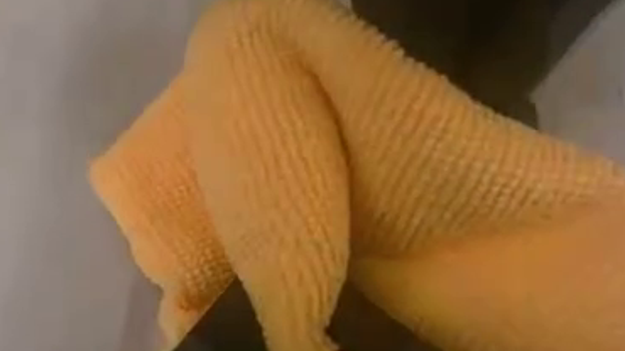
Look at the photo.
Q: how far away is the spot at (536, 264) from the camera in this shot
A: Looks like 9.4 cm.
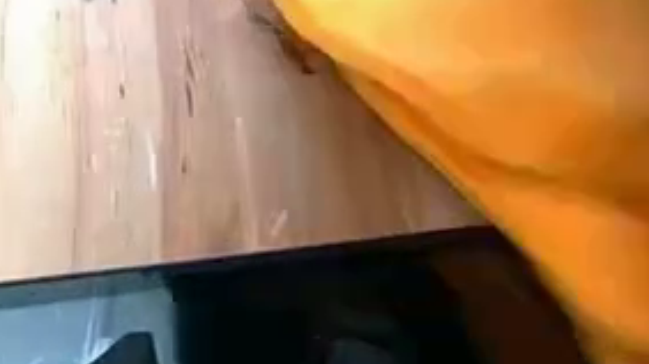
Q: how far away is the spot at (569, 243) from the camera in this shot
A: Looks like 12.7 cm.
